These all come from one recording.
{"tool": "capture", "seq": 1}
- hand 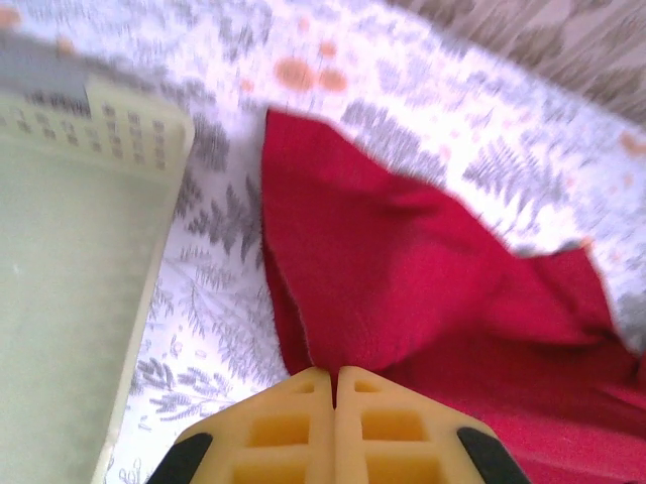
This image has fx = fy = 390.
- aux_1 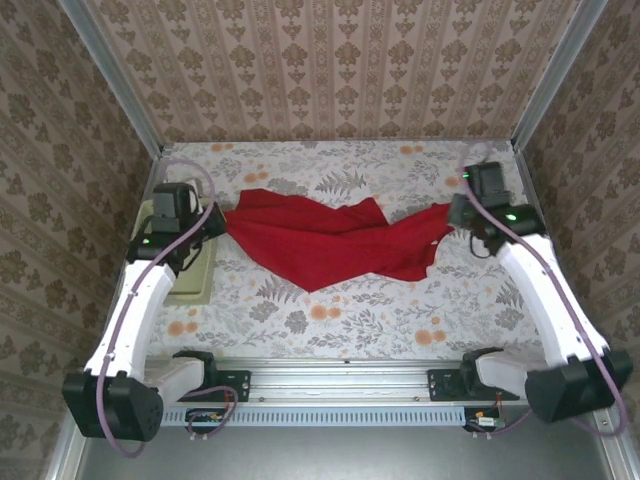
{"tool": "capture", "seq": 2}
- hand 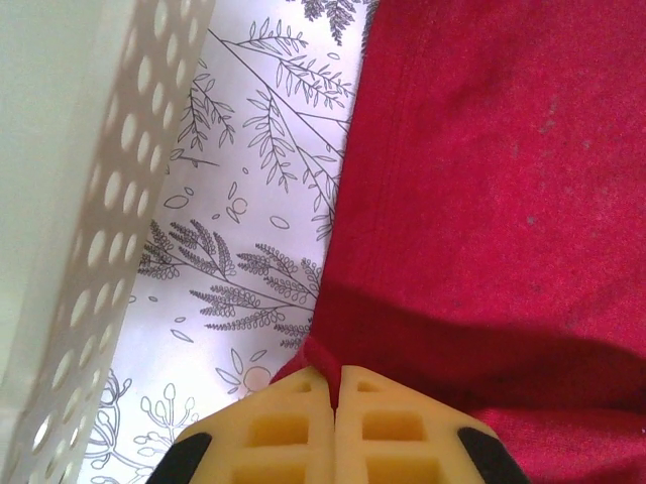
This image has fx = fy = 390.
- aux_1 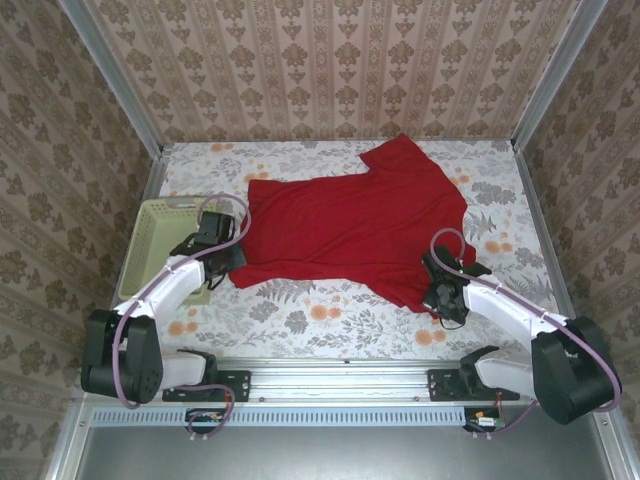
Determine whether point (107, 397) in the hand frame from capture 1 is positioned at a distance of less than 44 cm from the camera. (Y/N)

Y.

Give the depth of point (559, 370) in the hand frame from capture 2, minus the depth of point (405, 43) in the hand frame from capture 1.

-28.9 cm.

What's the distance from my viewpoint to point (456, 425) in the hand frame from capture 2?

Approx. 6.4 cm.

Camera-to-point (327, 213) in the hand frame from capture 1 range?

Approx. 32.1 cm.

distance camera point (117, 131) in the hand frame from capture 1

Approx. 25.9 cm.

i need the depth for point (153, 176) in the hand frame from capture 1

Approx. 30.4 cm.

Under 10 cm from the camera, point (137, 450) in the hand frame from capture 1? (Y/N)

N.

